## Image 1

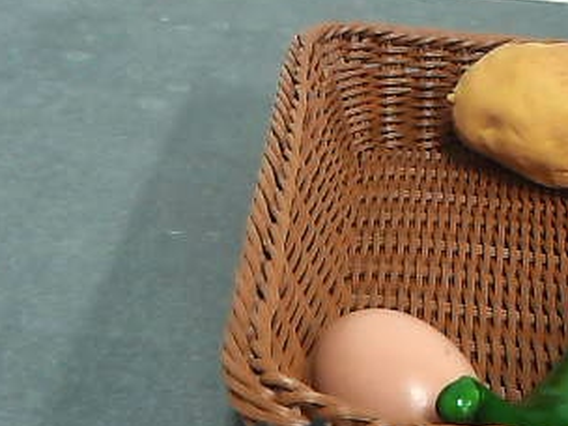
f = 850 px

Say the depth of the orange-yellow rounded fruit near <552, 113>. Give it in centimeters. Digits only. 37.1
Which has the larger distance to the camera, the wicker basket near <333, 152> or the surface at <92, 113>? surface at <92, 113>
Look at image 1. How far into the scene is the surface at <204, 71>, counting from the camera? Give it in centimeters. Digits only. 53.4
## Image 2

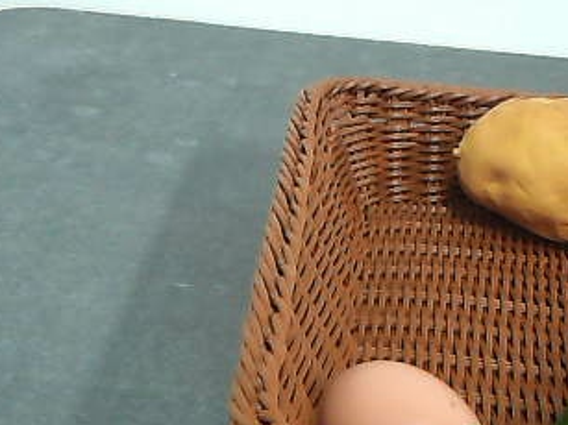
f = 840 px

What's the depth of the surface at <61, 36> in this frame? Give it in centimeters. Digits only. 67.7
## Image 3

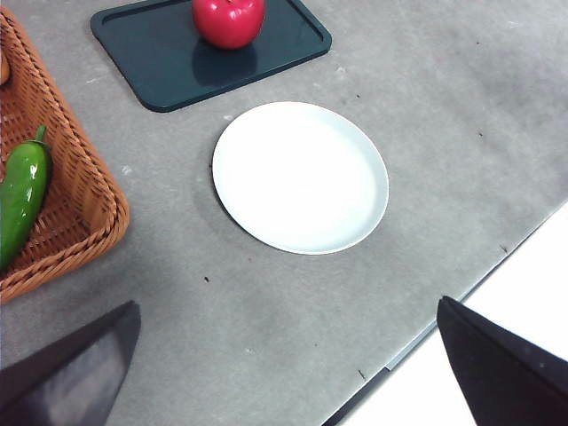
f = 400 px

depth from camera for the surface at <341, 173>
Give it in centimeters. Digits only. 44.2
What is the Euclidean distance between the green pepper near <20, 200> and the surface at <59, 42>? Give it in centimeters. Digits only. 22.9
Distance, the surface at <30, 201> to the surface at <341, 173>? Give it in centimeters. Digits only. 29.1
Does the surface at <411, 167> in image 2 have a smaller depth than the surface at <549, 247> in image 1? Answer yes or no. no
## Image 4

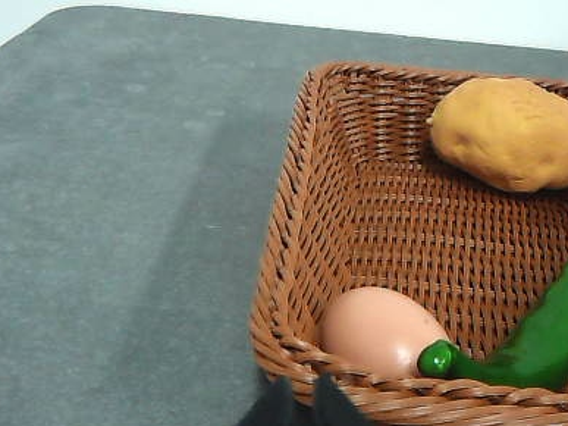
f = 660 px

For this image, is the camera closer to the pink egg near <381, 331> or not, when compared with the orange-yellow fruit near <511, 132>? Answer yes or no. yes
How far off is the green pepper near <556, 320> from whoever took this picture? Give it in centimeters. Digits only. 26.7
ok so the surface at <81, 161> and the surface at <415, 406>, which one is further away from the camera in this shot surface at <81, 161>
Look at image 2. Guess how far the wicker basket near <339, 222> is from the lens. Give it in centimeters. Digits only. 37.2
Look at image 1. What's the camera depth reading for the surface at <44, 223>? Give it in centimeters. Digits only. 37.3
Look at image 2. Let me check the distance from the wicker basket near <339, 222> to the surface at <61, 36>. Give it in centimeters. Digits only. 39.0
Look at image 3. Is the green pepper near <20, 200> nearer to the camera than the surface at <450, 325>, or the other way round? surface at <450, 325>
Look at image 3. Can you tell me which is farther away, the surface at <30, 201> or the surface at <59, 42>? surface at <59, 42>
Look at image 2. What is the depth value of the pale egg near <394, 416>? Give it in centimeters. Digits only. 24.2
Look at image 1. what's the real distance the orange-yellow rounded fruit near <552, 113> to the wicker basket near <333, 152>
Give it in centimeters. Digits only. 9.7
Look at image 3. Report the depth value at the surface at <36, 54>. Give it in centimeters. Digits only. 36.5
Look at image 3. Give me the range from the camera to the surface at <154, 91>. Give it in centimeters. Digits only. 44.2
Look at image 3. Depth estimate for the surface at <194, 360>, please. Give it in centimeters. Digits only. 32.8
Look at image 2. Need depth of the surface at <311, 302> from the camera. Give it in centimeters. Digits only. 28.9
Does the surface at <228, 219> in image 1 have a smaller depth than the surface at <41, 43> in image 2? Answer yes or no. yes
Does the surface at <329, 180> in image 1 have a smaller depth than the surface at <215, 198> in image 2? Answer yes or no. yes
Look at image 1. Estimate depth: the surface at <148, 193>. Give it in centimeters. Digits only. 40.2
